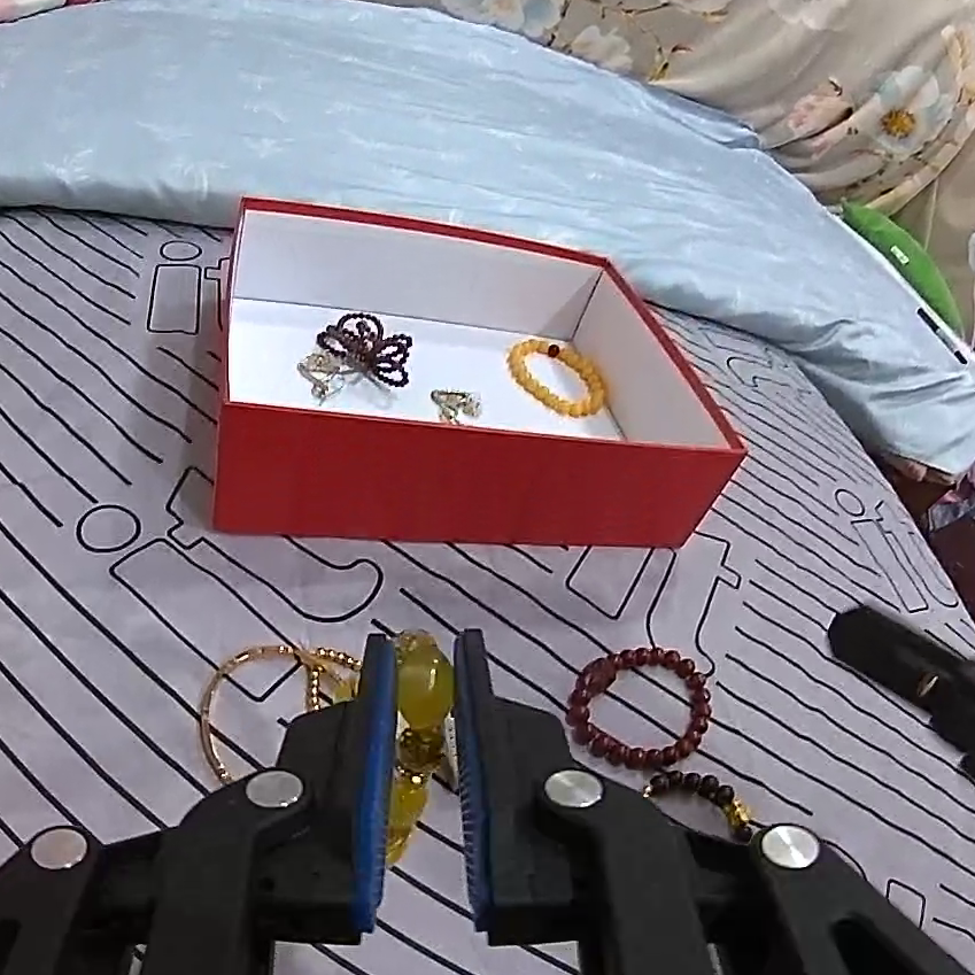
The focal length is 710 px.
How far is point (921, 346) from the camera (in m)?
0.700
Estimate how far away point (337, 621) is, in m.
0.261
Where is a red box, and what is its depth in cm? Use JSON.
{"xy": [368, 462], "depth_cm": 25.9}
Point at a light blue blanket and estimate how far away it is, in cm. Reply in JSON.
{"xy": [164, 99], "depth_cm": 52.1}
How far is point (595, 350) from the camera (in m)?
0.438
